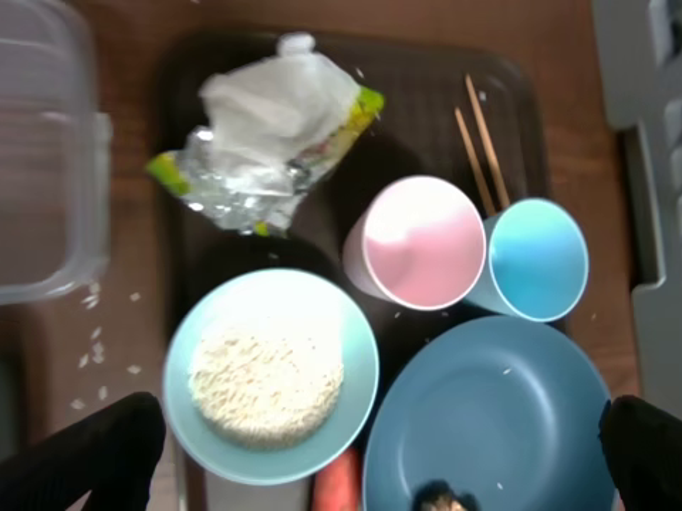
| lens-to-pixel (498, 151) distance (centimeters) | 37.6 |
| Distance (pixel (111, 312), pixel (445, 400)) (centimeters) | 23.3 |
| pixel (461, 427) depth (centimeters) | 33.9 |
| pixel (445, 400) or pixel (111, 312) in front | pixel (111, 312) |
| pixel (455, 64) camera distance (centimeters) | 37.5 |
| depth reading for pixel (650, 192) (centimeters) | 37.8 |
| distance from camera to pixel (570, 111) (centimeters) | 40.8 |
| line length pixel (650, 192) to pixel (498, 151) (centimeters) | 14.3 |
